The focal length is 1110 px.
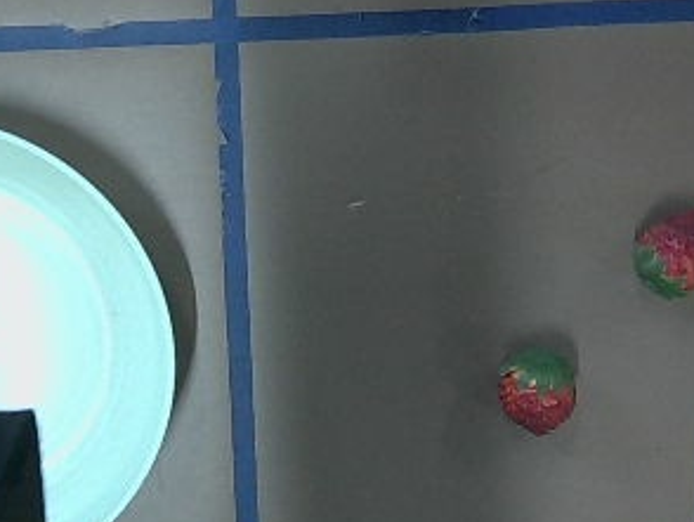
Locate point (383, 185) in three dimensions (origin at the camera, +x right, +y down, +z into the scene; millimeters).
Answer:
(15, -31, 453)

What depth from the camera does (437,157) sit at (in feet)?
1.480

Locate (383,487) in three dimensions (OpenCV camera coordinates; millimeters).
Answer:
(15, 97, 487)

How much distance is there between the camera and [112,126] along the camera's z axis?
438 mm

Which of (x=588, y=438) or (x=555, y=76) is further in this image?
(x=588, y=438)

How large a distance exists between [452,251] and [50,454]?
18.8 centimetres

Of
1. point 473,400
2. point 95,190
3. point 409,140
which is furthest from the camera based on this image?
point 473,400

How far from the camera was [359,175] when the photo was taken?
451 millimetres

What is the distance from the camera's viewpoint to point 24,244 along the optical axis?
0.441 metres

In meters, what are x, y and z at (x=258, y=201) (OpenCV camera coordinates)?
(-0.036, -0.024, 0.450)

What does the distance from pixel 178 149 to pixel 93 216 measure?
43 mm

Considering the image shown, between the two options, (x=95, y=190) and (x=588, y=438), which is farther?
(x=588, y=438)

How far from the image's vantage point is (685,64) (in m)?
0.449

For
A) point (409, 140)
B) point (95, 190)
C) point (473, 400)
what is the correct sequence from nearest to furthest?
1. point (95, 190)
2. point (409, 140)
3. point (473, 400)

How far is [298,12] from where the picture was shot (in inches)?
16.99

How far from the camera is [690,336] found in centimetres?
48.0

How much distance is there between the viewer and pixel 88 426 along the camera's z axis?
460 millimetres

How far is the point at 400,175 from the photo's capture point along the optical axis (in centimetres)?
45.2

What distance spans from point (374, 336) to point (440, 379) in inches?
1.34

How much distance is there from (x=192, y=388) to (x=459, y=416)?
4.49 inches

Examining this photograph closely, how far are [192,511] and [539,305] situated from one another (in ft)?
0.566

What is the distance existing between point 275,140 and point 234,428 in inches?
4.93

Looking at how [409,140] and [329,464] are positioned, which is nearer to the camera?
[409,140]
